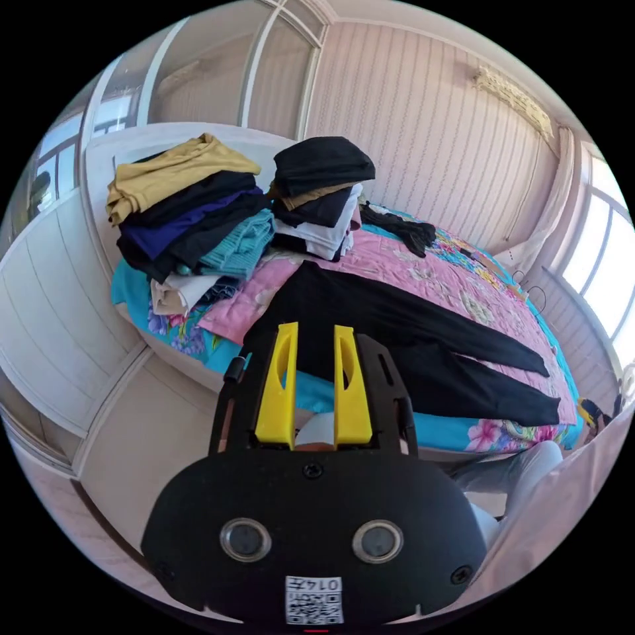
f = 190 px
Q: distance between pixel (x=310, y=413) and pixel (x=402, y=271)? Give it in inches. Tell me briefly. Straight-line distance, pixel (x=310, y=413) to pixel (x=402, y=271): 24.8 inches.
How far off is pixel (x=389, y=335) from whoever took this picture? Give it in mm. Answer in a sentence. Pixel (x=389, y=335) sits 404 millimeters from the camera.
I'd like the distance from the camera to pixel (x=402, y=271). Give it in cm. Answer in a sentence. In camera coordinates, pixel (x=402, y=271) has a depth of 69.5 centimeters.
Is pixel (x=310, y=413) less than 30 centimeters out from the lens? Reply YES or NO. NO
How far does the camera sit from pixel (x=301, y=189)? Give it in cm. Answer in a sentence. The camera sees pixel (x=301, y=189) at a depth of 46.3 centimeters.
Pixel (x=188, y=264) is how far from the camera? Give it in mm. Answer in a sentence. The camera is separated from pixel (x=188, y=264) by 297 millimeters.
